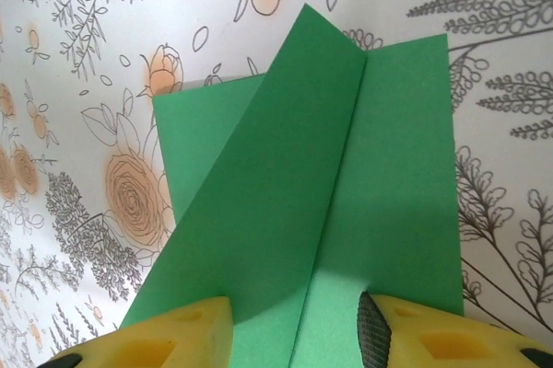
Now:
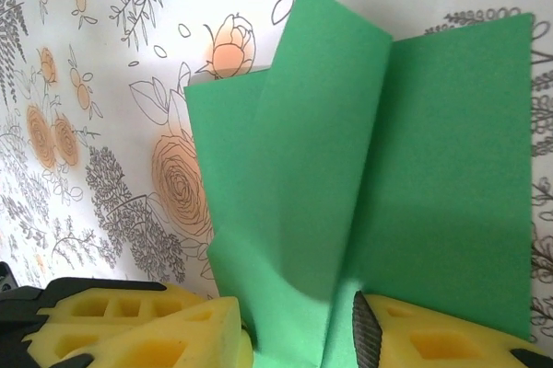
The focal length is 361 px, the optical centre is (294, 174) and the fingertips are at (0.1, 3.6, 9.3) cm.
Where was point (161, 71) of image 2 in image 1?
[108, 97]
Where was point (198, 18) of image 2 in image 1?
[135, 50]
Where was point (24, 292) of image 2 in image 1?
out of view
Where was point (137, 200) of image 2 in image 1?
[95, 219]
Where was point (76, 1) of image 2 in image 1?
[29, 39]
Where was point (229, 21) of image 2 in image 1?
[160, 51]
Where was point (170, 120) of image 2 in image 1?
[118, 141]
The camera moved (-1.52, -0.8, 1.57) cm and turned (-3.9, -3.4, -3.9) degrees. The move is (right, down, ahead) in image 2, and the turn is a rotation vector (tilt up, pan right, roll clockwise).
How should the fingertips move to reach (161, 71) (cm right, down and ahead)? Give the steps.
In image 1: (108, 97)
Lens distortion: small
Without the rotation = (108, 97) rotated by (3.9, 3.4, 3.9) degrees = (138, 62)
Shift in x = 138 - 161 = -23 px
Pixels from centre = 138 - 294 = -156 px
Depth = (focal length * move right - pixels from centre * move ahead) / shift = (361 * (-1.52) - (-156) * 1.57) / (-23) = (-548.72 - (-244.92)) / (-23) = -303.8 / (-23) = 13.2 cm
Right of the camera = (x - centre x) * depth / focal length = (161 - 294) * 13.2 / 361 = -4.9 cm
Down from the camera = (y - centre y) * depth / focal length = (71 - 174) * 13.2 / 361 = -3.8 cm
Offset = (right, down, depth) - fingertips = (-4.9, -3.8, 13.2) - (0.1, 3.6, 9.3) = (-5.0, -7.4, 3.9) cm
Would the fingertips close on that exact spot? no
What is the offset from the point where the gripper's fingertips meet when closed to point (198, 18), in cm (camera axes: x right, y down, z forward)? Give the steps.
In image 1: (135, 50)
Lens distortion: small
Without the rotation = (135, 50) rotated by (3.9, 3.4, 3.9) degrees = (166, 15)
Shift in x = 166 - 198 = -32 px
Pixels from centre = 166 - 294 = -128 px
Depth = (focal length * move right - pixels from centre * move ahead) / shift = (361 * (-1.52) - (-128) * 1.57) / (-32) = (-548.72 - (-200.96)) / (-32) = -347.76 / (-32) = 10.9 cm
Right of the camera = (x - centre x) * depth / focal length = (198 - 294) * 10.9 / 361 = -2.9 cm
Down from the camera = (y - centre y) * depth / focal length = (18 - 174) * 10.9 / 361 = -4.7 cm
Offset = (right, down, depth) - fingertips = (-2.9, -4.7, 10.9) - (0.1, 3.6, 9.3) = (-3.0, -8.3, 1.6) cm
Would the fingertips close on that exact spot? no
